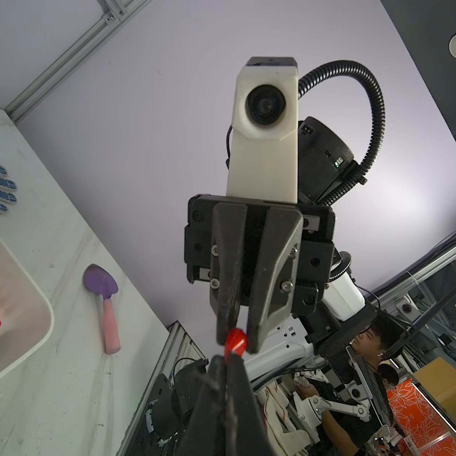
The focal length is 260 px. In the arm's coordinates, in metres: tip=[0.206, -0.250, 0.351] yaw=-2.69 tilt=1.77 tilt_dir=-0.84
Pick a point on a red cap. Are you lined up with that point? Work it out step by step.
Red cap: pixel (235, 339)
Where the gripper would land if lowered vertically: left of the image
Offset right in the image ≈ -0.006 m (as if seen from straight overhead; perspective puts the point's pixel right of the landing spot)
Offset up in the image ≈ 0.006 m
Image right, in the arm's axes = (cos(yaw), sin(yaw)) = (cos(-2.69), sin(-2.69)) = (-0.900, -0.436)
Image up, in the arm's axes = (-sin(yaw), cos(yaw)) = (0.436, -0.900)
Move = offset right × image right + offset up × image up = -0.006 × (-0.900, -0.436) + 0.006 × (0.436, -0.900) = (0.008, -0.003) m
Target = tip + move = (0.206, -0.250) + (0.008, -0.003) = (0.214, -0.253) m
Distance to move = √(0.008² + (-0.003)²) = 0.009 m
Lined up (within 0.02 m)? 0.009 < 0.02, so yes
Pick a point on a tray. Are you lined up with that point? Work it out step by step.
Tray: pixel (48, 315)
Where the gripper would land if lowered vertically: left of the image
Offset right in the image ≈ -0.074 m (as if seen from straight overhead; perspective puts the point's pixel right of the landing spot)
Offset up in the image ≈ 0.258 m
Image right, in the arm's axes = (cos(yaw), sin(yaw)) = (cos(-2.69), sin(-2.69)) = (-0.900, -0.436)
Image up, in the arm's axes = (-sin(yaw), cos(yaw)) = (0.436, -0.900)
Move = offset right × image right + offset up × image up = -0.074 × (-0.900, -0.436) + 0.258 × (0.436, -0.900) = (0.179, -0.200) m
Target = tip + move = (0.206, -0.250) + (0.179, -0.200) = (0.385, -0.450) m
Distance to move = √(0.179² + (-0.200)²) = 0.268 m
Lined up (within 0.02 m)? 0.268 ≥ 0.02, so no
